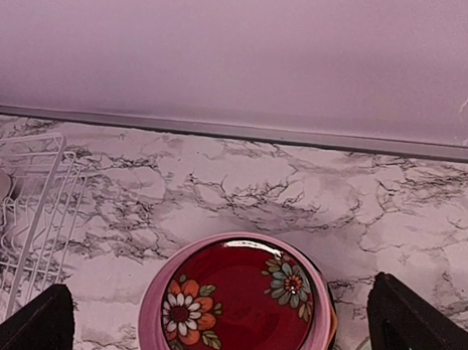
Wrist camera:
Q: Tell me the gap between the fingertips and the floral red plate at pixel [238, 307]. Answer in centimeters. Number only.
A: 27
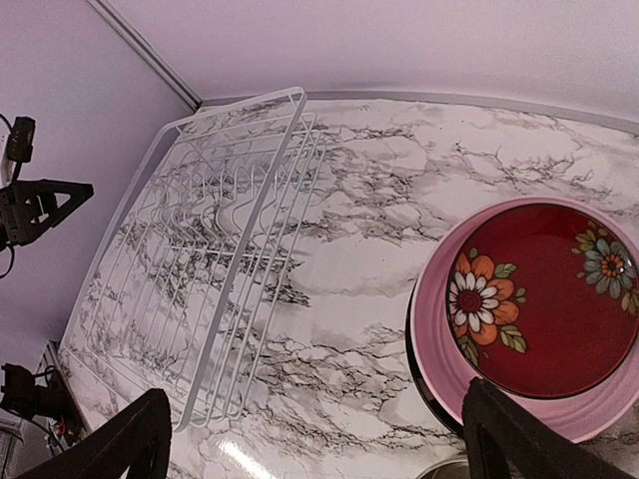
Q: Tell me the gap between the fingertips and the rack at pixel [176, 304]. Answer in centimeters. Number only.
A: 45
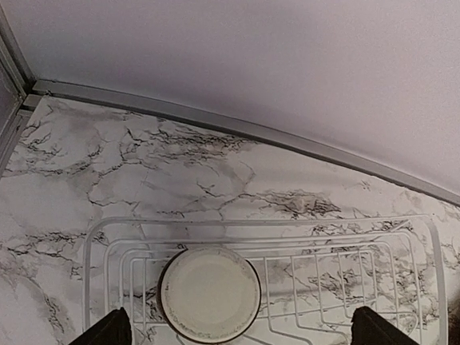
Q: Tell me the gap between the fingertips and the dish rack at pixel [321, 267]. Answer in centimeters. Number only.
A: 23
